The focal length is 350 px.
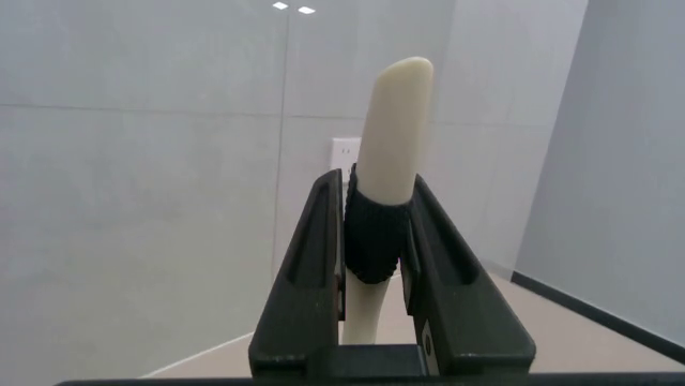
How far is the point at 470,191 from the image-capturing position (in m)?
0.971

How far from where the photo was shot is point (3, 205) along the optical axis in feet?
1.110

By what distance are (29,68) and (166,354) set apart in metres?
0.403

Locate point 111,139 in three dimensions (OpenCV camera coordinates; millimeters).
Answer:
(-255, -66, 383)

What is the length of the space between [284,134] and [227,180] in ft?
0.366

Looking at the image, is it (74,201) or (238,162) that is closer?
(74,201)

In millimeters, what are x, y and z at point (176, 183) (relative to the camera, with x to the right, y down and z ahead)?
(-213, -20, 447)

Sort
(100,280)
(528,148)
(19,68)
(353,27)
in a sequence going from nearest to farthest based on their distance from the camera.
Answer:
(19,68) → (100,280) → (353,27) → (528,148)

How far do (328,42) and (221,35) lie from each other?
173 millimetres

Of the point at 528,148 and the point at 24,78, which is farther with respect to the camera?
the point at 528,148

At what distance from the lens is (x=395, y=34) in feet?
2.061

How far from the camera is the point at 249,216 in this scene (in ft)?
1.767

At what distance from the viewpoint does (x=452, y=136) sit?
84.8 cm

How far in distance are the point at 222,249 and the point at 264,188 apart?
11.2cm

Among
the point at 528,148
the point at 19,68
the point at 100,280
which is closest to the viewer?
the point at 19,68

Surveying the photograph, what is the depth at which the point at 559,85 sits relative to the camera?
1.172 meters

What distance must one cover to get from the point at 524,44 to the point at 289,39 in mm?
777

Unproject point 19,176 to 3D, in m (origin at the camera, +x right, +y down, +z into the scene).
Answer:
(-0.318, -0.023, 0.340)

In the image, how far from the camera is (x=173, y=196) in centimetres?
45.0

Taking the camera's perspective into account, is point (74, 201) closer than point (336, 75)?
Yes

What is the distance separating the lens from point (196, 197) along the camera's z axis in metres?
0.471

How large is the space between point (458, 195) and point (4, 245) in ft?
2.920

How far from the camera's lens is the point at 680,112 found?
3.359ft
